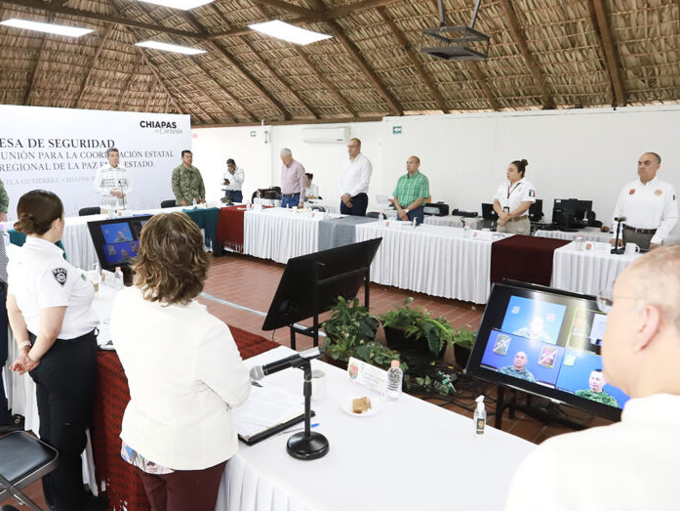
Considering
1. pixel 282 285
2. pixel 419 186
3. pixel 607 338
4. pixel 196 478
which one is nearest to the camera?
pixel 607 338

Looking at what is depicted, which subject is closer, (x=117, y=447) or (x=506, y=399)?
(x=117, y=447)

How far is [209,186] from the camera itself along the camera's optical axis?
15.3 meters

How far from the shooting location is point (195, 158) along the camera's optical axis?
15483mm

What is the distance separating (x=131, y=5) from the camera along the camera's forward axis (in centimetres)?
994

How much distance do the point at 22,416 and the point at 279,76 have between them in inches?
368

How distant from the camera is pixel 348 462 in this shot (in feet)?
5.08

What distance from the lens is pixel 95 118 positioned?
8.85m

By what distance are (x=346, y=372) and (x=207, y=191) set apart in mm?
13925

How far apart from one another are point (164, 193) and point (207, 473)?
9.48 m

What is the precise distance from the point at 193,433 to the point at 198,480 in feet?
0.57

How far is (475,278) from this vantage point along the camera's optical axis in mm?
5553

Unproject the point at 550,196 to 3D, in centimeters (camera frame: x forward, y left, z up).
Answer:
(896, -383, 109)

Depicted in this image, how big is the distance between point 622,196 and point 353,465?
495 centimetres

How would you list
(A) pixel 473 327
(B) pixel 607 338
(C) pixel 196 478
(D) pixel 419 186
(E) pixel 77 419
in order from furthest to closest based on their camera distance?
(D) pixel 419 186 → (A) pixel 473 327 → (E) pixel 77 419 → (C) pixel 196 478 → (B) pixel 607 338

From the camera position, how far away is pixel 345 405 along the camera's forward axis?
1.87 metres

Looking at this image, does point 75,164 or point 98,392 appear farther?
point 75,164

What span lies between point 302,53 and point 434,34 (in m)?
6.32

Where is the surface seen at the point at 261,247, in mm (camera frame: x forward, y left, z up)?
(7551, 1258, 132)

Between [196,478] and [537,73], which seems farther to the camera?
[537,73]

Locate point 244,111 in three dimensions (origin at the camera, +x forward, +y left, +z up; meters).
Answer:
(13.31, 2.74, 4.07)

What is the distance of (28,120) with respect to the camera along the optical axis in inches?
315

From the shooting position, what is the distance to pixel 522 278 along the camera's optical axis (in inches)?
206
